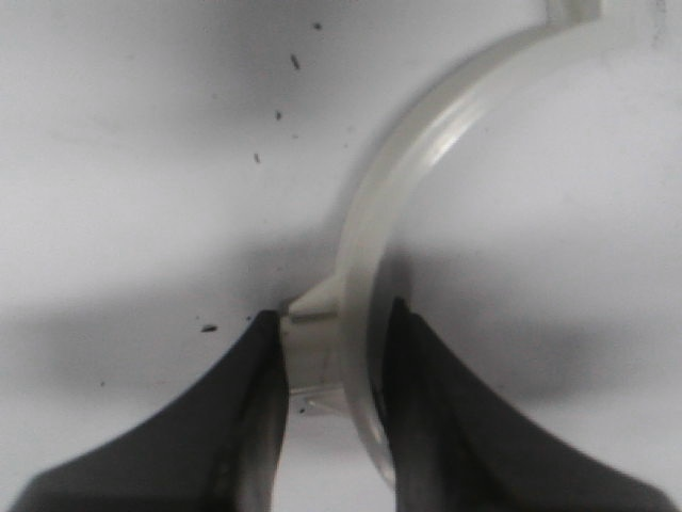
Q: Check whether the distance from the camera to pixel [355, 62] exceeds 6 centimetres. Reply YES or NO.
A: YES
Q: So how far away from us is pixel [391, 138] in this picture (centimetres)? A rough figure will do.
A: 11 centimetres
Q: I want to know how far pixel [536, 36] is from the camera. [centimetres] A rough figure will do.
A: 11 centimetres
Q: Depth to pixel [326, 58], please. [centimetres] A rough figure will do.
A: 11 centimetres
